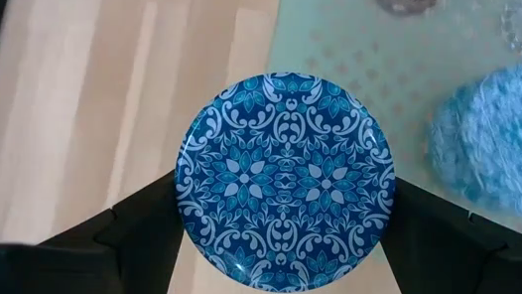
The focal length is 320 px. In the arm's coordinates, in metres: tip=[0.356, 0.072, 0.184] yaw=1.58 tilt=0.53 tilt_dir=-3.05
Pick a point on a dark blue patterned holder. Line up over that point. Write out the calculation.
Dark blue patterned holder: pixel (286, 178)
Where the gripper would land: (277, 184)
Offset right in the image ≈ 0.002 m
Offset up in the image ≈ 0.002 m
Image right, in the arm's axes = (cos(yaw), sin(yaw)) = (cos(1.58), sin(1.58)) = (-0.009, 1.000)
Image up, in the arm's axes = (-sin(yaw), cos(yaw)) = (-1.000, -0.009)
Move = offset right × image right + offset up × image up = 0.002 × (-0.009, 1.000) + 0.002 × (-1.000, -0.009) = (-0.002, 0.002) m
New position = tip + move = (0.356, 0.072) + (-0.002, 0.002) = (0.354, 0.074) m
Distance to move = √((-0.002)² + 0.002²) = 0.003 m
Lined up before moving (within 0.02 m)? 0.003 < 0.02, so yes
